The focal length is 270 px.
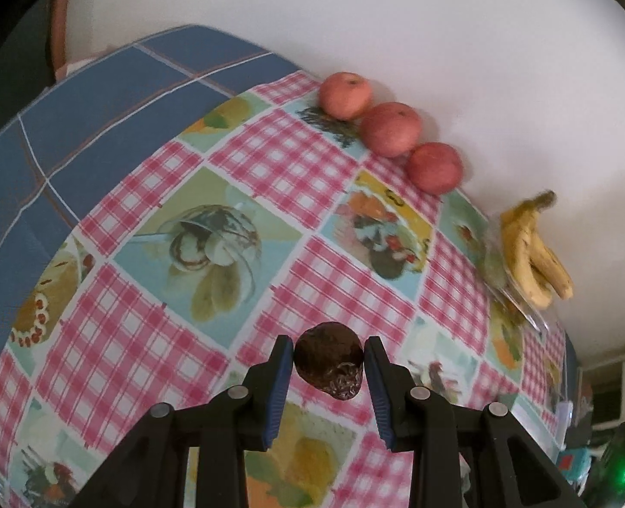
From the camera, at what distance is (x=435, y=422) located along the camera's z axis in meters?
0.057

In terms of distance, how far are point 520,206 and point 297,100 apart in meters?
0.337

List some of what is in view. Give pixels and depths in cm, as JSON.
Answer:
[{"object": "table", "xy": [277, 163], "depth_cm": 25.2}, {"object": "dark wrinkled fruit", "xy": [330, 364], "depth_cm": 10.9}]

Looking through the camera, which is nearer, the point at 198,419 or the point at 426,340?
the point at 198,419

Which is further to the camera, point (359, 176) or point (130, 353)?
point (359, 176)

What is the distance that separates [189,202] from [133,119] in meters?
0.140

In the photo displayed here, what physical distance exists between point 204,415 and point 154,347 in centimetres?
11.4

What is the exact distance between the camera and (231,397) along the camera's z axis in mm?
72

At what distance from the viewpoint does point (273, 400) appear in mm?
74

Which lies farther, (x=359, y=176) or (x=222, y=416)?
(x=359, y=176)

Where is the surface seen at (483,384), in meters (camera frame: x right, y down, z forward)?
(0.211, 0.158, 0.246)

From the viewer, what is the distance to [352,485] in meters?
0.156

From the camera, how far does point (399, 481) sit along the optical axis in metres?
0.168

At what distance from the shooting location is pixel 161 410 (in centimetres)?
6.2

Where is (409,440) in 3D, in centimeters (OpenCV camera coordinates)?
(2.8, 5.3, 5.9)

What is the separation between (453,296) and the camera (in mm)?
274

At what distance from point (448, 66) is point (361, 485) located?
0.506 metres

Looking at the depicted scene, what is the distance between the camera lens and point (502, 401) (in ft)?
0.786
